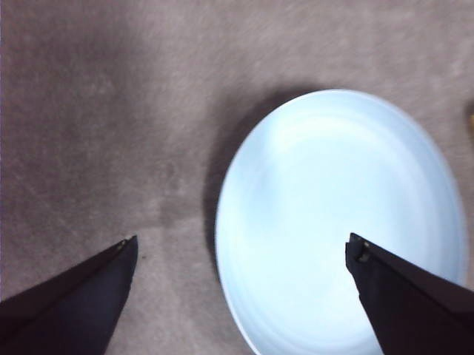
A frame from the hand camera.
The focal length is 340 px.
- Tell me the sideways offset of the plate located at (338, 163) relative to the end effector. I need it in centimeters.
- 7.4 cm to the right
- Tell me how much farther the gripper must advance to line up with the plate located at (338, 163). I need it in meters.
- 0.135 m
